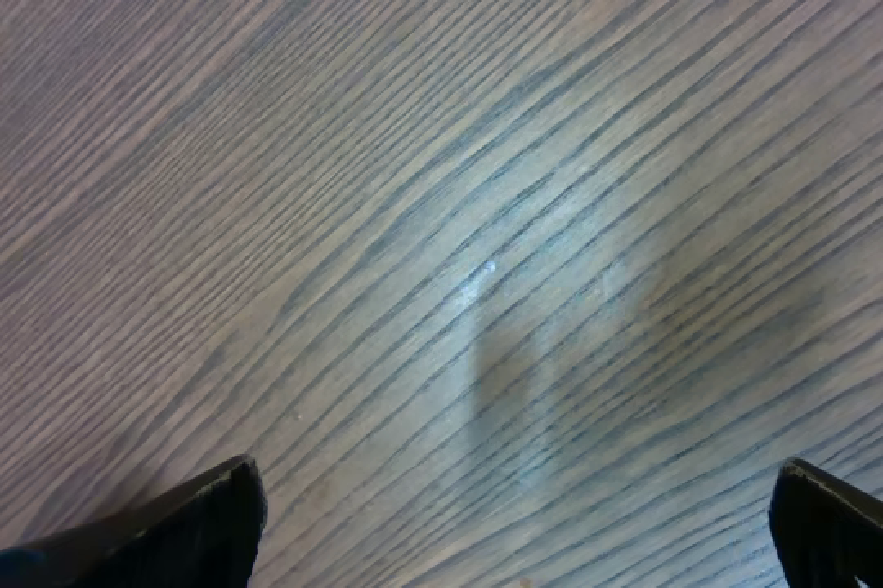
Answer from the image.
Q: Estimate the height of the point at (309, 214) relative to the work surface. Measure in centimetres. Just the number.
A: 0.0
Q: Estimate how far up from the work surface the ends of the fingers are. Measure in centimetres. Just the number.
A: 9.7
